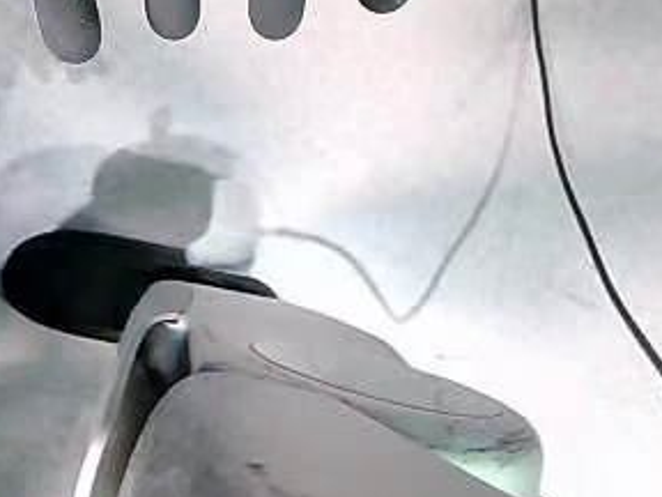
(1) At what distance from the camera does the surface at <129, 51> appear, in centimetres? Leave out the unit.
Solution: 51.9
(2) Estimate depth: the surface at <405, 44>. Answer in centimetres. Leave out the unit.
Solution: 57.0
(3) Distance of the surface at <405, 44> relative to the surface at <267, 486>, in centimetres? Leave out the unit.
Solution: 49.0
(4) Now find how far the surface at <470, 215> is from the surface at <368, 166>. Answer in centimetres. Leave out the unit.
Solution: 8.7
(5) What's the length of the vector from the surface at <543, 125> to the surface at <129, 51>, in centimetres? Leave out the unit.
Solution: 32.6
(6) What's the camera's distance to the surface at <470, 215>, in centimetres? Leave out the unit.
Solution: 58.6
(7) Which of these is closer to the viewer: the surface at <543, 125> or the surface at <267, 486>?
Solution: surface at <267, 486>
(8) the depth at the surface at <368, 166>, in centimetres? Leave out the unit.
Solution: 56.6
